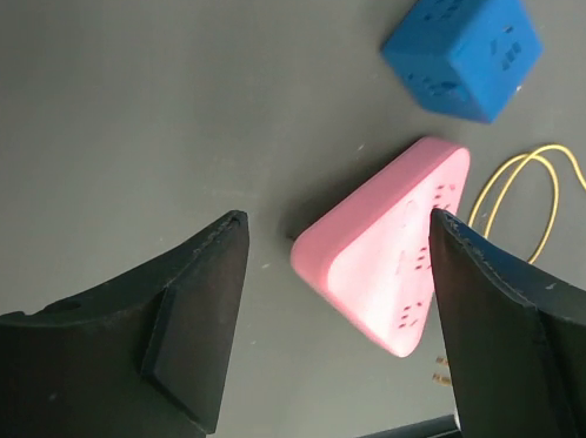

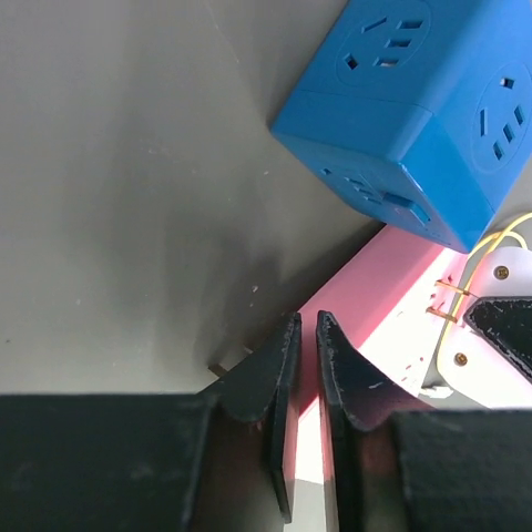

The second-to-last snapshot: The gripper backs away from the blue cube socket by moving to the left.
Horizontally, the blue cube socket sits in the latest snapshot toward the right.
